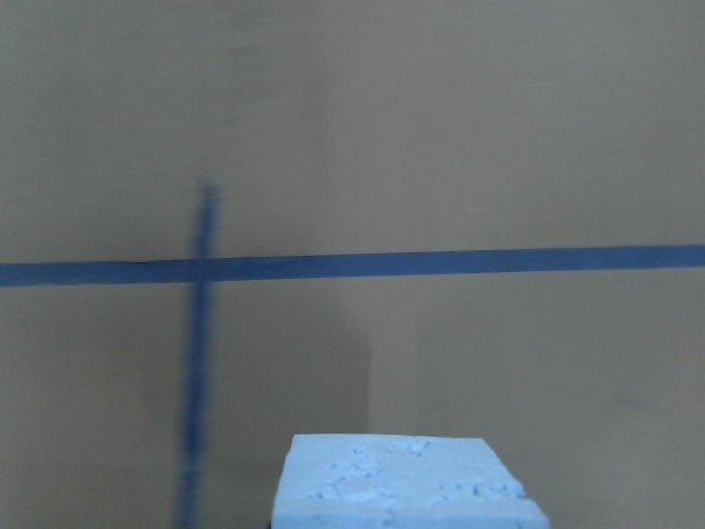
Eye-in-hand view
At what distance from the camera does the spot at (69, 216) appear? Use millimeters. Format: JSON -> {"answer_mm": 216}
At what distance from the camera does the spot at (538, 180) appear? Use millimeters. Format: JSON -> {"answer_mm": 218}
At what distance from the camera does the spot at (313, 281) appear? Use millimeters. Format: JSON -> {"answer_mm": 216}
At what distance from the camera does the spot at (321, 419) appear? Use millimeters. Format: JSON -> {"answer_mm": 214}
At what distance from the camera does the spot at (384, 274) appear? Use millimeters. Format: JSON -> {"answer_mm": 216}
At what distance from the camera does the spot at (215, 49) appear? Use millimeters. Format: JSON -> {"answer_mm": 217}
